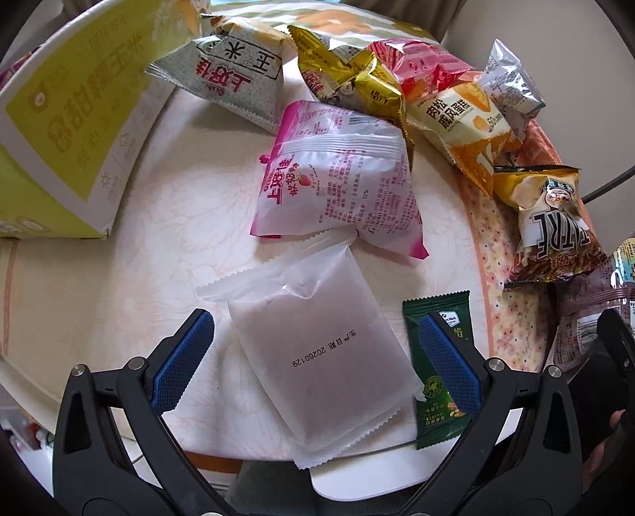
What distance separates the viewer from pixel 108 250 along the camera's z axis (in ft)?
0.402

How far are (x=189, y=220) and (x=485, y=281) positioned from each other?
21.2 cm

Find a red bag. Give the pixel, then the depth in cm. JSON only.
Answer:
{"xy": [421, 68], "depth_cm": 14.7}

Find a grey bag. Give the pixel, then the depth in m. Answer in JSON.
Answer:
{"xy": [234, 79], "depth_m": 0.138}

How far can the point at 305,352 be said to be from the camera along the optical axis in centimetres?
9.8

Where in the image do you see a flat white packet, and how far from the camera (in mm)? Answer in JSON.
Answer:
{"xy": [318, 337], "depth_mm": 100}

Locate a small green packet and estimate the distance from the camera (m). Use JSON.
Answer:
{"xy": [441, 401], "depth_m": 0.109}

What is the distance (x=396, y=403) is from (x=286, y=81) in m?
0.264

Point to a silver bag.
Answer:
(508, 79)

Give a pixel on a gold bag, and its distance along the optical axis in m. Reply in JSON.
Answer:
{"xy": [353, 79], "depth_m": 0.118}

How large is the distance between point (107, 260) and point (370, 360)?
0.173m

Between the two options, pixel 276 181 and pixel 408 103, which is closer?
pixel 276 181

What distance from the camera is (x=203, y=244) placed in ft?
0.441

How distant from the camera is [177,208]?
140 millimetres

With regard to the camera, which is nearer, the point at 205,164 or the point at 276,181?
the point at 276,181

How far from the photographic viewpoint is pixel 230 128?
0.166 m

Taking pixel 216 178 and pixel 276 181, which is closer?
pixel 276 181

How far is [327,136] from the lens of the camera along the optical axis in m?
0.122

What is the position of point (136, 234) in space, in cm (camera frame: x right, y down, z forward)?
(-11.9, -0.6, 13.0)

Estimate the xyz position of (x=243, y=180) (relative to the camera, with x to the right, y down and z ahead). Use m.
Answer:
(-0.048, -0.041, 0.152)

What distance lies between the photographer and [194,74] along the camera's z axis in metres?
0.131

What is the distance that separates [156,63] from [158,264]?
0.153 metres

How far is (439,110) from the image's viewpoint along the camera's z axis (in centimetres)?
15.3
